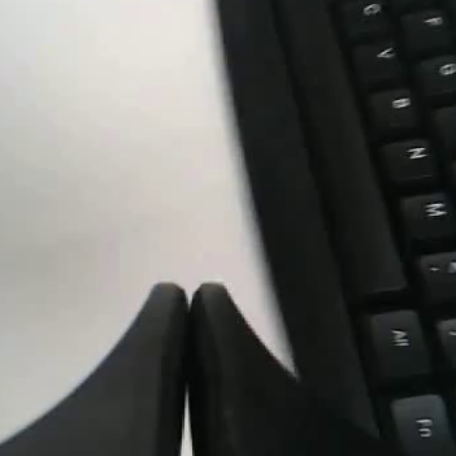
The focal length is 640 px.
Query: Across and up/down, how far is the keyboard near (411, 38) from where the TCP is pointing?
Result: 8.1 cm right; 4.3 cm up
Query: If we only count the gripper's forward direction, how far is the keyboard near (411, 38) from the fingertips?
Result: 12.9 cm
